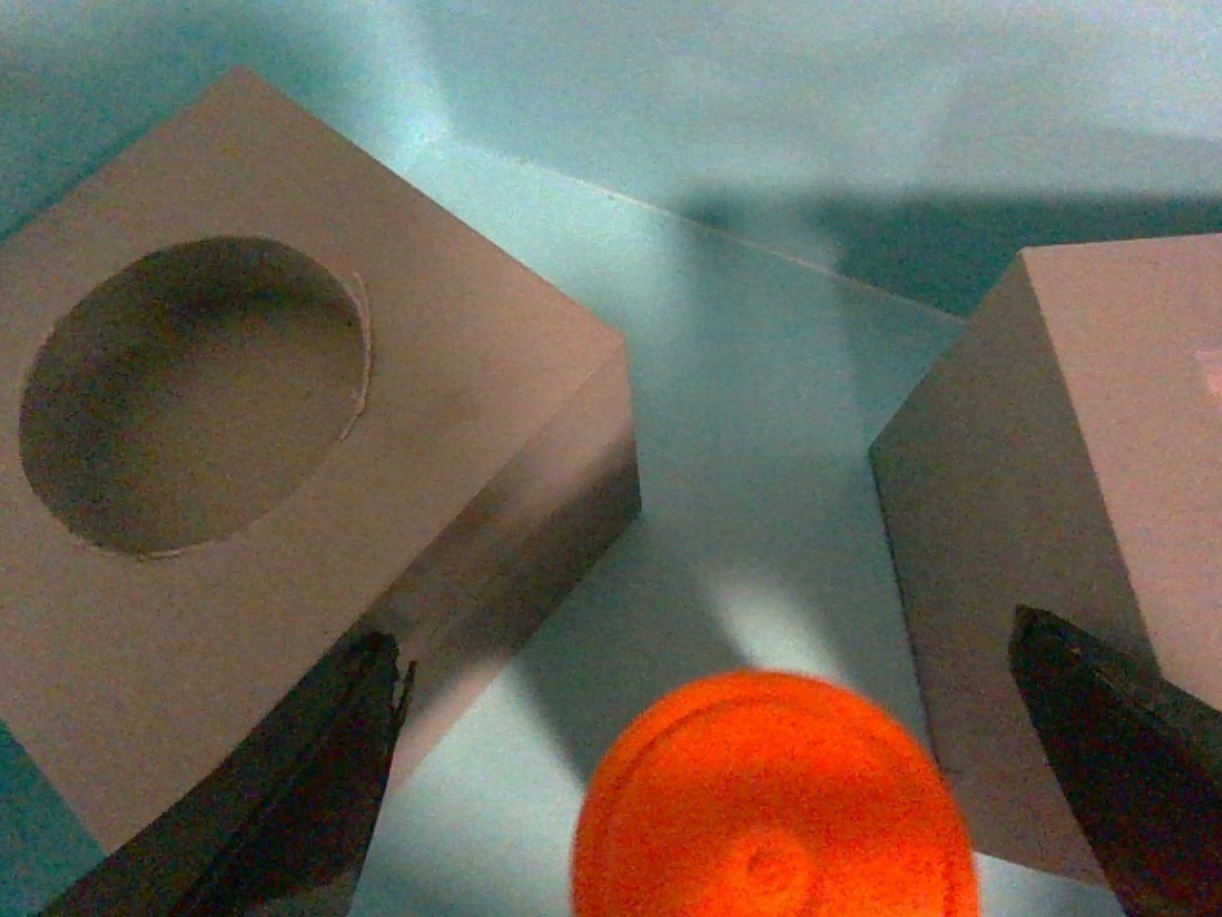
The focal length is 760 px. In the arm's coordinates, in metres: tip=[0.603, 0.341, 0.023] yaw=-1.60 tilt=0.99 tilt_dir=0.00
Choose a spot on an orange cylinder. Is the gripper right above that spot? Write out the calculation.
Orange cylinder: pixel (774, 814)
Where the gripper would land: (671, 638)
Offset right in the picture: about 0.010 m
Offset up in the picture: about -0.022 m
Picture right, in the arm's axes = (cos(yaw), sin(yaw)) = (cos(-1.60), sin(-1.60)) = (-0.029, -1.000)
Picture up, in the arm's axes = (-sin(yaw), cos(yaw)) = (1.000, -0.029)
Move = offset right * picture right + offset up * picture up = 0.010 * (-0.029, -1.000) + (-0.022) * (1.000, -0.029) = (-0.022, -0.009) m
Goal = tip + move = (0.603, 0.341) + (-0.022, -0.009) = (0.581, 0.332) m
Distance to move = sqrt((-0.022)^2 + (-0.009)^2) = 0.024 m
Lined up (within 0.02 m)? 0.024 >= 0.02, so no
